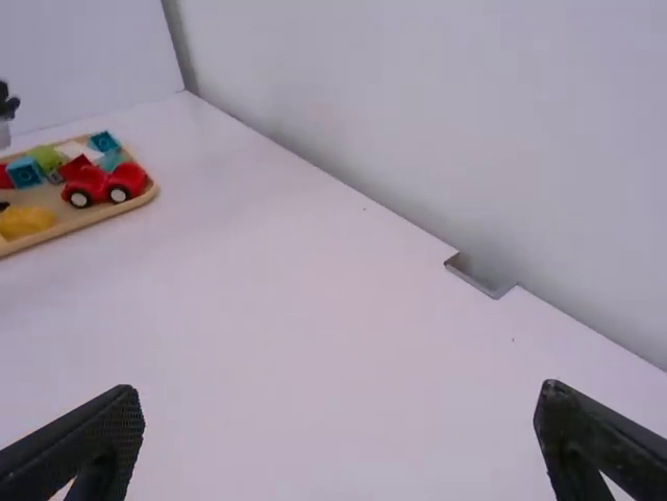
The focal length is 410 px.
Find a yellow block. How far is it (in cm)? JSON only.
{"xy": [19, 221], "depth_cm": 46.6}
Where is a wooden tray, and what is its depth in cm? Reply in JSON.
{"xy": [45, 195], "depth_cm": 54.0}
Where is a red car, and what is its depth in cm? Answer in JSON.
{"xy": [89, 185], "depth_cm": 50.9}
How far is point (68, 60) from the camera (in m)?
0.72
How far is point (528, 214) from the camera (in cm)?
36.6
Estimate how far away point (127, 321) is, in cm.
36.8
